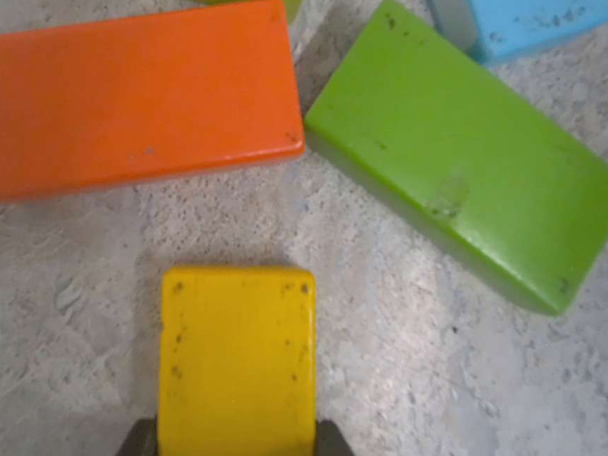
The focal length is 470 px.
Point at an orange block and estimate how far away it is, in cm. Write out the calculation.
Pixel: (131, 100)
Endpoints: (124, 19), (146, 180)
Span in pixels = sqrt((146 - 124)**2 + (180 - 19)**2) = 162 px
Physical span ~ 2.8 cm
Depth = focal length * physical span / span in pixels = 470 * 2.8 / 162 = 8.1 cm
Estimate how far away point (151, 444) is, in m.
0.084
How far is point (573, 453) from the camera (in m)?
0.096
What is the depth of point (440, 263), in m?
0.097
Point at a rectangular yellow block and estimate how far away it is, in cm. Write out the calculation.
Pixel: (239, 317)
Endpoints: (158, 418), (314, 420)
Span in pixels = sqrt((314 - 158)**2 + (420 - 418)**2) = 156 px
Physical span ~ 2.7 cm
Depth = focal length * physical span / span in pixels = 470 * 2.7 / 156 = 8.1 cm
